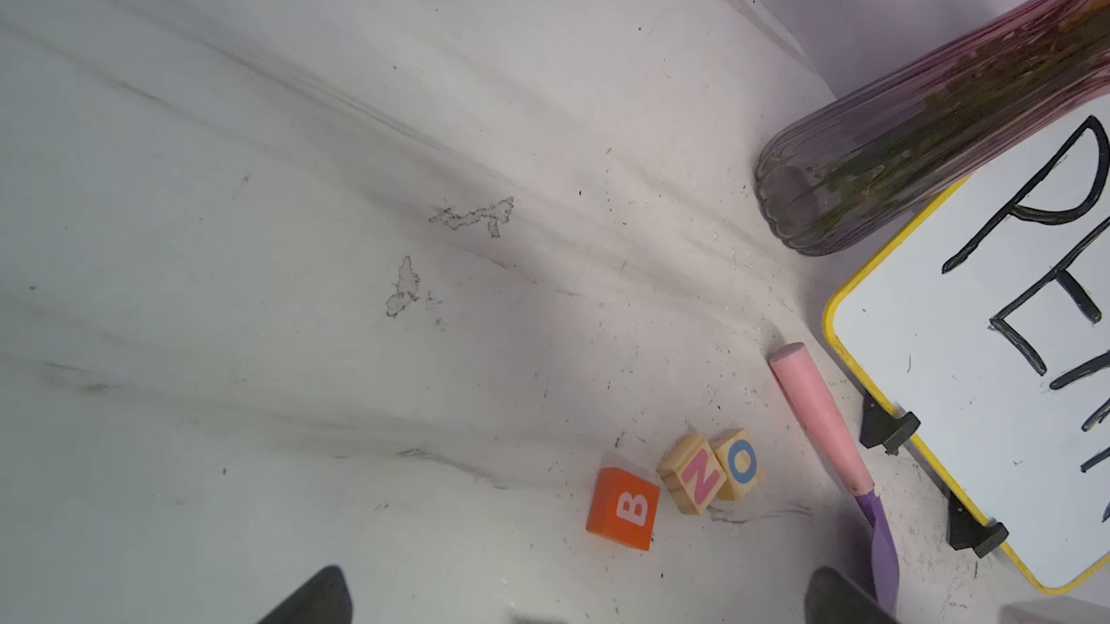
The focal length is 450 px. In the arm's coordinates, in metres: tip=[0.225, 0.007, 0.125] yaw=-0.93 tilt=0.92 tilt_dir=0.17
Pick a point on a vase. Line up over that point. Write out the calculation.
Vase: at (983, 110)
Going straight down, the gripper lands at: (443, 545)
Gap right in the picture: about 0.254 m
Gap up in the picture: about 0.216 m
Picture right, in the arm's axes = (cos(yaw), sin(yaw)) = (cos(-0.93), sin(-0.93)) = (0.598, -0.802)
Picture up, in the arm's axes = (-sin(yaw), cos(yaw)) = (0.802, 0.598)
Move = gap right * picture right + gap up * picture up = 0.254 * (0.598, -0.802) + 0.216 * (0.802, 0.598) = (0.325, -0.075) m
Target = tip + move = (0.225, 0.007) + (0.325, -0.075) = (0.550, -0.068) m
Length of the move = sqrt(0.325^2 + (-0.075)^2) = 0.334 m
Lined up to begin with (within 0.02 m)? 0.334 >= 0.02, so no
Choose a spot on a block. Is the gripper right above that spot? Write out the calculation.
Block: at (623, 508)
Going straight down, the gripper lands at: (443, 545)
Gap right in the picture: about 0.082 m
Gap up in the picture: about 0.013 m
Picture right, in the arm's axes = (cos(yaw), sin(yaw)) = (cos(-0.93), sin(-0.93)) = (0.598, -0.802)
Picture up, in the arm's axes = (-sin(yaw), cos(yaw)) = (0.802, 0.598)
Move = gap right * picture right + gap up * picture up = 0.082 * (0.598, -0.802) + 0.013 * (0.802, 0.598) = (0.059, -0.058) m
Target = tip + move = (0.225, 0.007) + (0.059, -0.058) = (0.284, -0.051) m
Length of the move = sqrt(0.059^2 + (-0.058)^2) = 0.083 m
Lined up (within 0.02 m)? 0.083 >= 0.02, so no
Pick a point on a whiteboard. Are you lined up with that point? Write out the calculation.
Whiteboard: at (988, 340)
Going straight down, the gripper lands at: (443, 545)
Gap right in the picture: about 0.374 m
Gap up in the picture: about 0.122 m
Picture right, in the arm's axes = (cos(yaw), sin(yaw)) = (cos(-0.93), sin(-0.93)) = (0.598, -0.802)
Picture up, in the arm's axes = (-sin(yaw), cos(yaw)) = (0.802, 0.598)
Move = gap right * picture right + gap up * picture up = 0.374 * (0.598, -0.802) + 0.122 * (0.802, 0.598) = (0.321, -0.227) m
Target = tip + move = (0.225, 0.007) + (0.321, -0.227) = (0.546, -0.220) m
Length of the move = sqrt(0.321^2 + (-0.227)^2) = 0.393 m
Lined up (within 0.02 m)? 0.393 >= 0.02, so no
